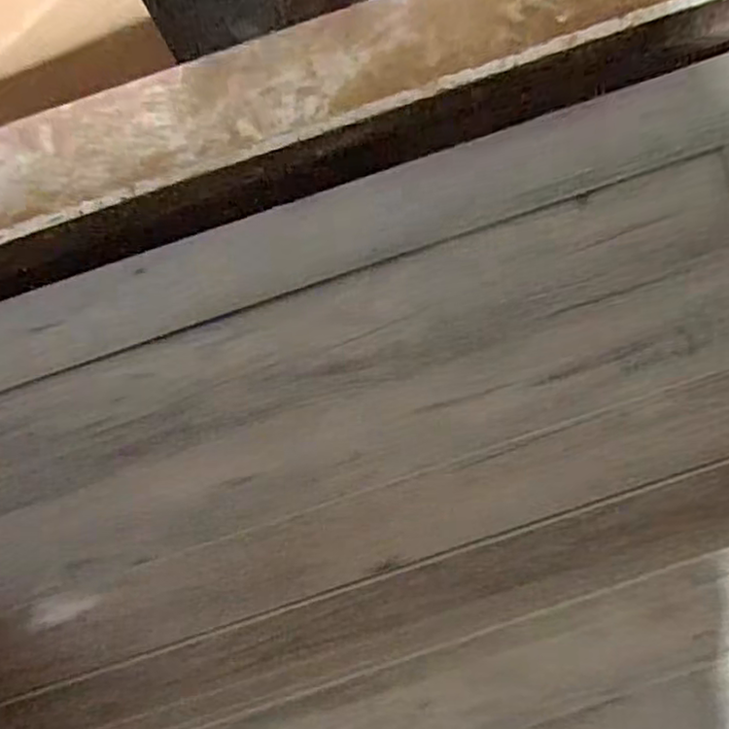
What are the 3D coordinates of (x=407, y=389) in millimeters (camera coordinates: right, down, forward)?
(29, 21, 477)

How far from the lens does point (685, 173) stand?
20.71 inches

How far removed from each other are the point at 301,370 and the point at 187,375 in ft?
0.28

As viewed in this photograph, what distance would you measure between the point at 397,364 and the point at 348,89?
7.65 inches

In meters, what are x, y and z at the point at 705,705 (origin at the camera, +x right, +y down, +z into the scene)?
(0.198, 0.201, 0.370)

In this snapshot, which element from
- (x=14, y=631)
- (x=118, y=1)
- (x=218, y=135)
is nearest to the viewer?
(x=14, y=631)

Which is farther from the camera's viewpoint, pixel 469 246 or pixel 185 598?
pixel 469 246

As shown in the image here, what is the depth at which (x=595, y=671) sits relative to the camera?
0.36 meters

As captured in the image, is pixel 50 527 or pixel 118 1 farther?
pixel 118 1

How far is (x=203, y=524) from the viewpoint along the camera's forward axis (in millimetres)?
444

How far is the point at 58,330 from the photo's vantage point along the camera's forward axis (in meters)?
0.45

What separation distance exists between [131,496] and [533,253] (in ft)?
1.11

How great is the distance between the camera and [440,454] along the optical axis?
0.47 meters

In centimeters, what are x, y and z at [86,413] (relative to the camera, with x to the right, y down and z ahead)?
(-20.2, 3.6, 44.2)

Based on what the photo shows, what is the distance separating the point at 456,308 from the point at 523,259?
0.191 ft

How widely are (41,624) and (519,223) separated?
17.68 inches

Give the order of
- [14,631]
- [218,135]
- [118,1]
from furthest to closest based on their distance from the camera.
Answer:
[118,1] > [218,135] > [14,631]

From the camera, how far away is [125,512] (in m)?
0.44

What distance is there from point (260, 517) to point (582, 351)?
0.870 ft

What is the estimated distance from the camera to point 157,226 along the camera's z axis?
1.533 feet

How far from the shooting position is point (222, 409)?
18.00 inches

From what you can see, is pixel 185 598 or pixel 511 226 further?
pixel 511 226

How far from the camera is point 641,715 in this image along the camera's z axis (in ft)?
1.18
